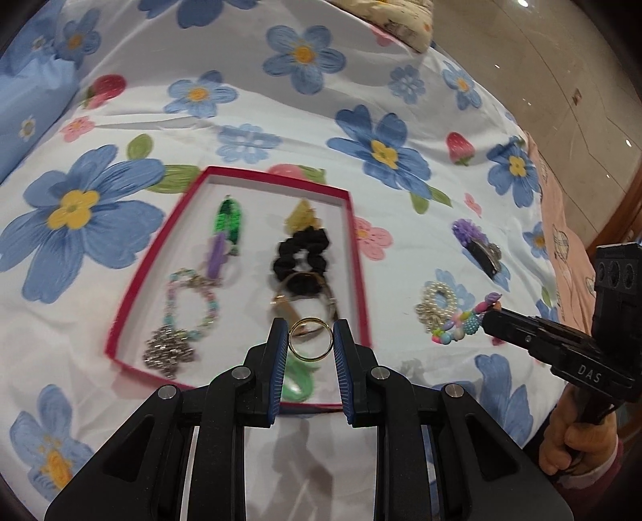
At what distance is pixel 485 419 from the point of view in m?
0.05

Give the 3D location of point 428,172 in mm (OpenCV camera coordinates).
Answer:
(311, -239, 563)

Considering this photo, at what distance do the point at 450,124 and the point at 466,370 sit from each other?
655 millimetres

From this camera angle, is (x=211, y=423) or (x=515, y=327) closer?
(x=211, y=423)

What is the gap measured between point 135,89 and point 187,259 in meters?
0.45

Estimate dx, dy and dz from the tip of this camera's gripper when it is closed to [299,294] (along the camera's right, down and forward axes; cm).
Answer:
(-1.0, -0.4, 11.2)

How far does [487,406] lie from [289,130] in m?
0.55

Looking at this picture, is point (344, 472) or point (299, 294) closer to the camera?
point (344, 472)

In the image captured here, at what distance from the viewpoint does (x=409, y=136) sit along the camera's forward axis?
1.819 feet

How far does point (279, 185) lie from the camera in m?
0.35

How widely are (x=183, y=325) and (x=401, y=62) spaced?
68.3cm

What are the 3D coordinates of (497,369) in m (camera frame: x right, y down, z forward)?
(0.231, 0.131, 0.218)

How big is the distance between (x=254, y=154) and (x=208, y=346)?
1.081ft

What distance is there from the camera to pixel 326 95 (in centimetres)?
45.1

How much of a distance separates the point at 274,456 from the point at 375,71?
2.225ft

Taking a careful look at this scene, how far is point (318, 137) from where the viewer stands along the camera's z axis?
0.46m

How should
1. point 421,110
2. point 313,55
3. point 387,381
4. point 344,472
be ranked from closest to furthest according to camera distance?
point 387,381 < point 344,472 < point 313,55 < point 421,110

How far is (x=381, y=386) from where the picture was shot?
73mm

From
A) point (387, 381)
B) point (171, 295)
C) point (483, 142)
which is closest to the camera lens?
point (387, 381)

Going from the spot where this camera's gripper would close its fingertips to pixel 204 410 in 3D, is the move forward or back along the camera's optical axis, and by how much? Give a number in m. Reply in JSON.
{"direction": "back", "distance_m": 0.072}

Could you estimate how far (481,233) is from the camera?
43.3 centimetres

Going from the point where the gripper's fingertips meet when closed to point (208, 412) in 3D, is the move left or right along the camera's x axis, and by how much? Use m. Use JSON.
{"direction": "left", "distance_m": 0.029}

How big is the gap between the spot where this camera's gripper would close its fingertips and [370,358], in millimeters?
47

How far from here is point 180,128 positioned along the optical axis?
35.3 cm

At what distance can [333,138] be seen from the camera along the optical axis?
0.48 meters

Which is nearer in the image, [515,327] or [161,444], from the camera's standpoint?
[161,444]

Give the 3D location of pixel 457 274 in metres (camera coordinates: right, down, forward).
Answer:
(0.243, 0.018, 0.355)
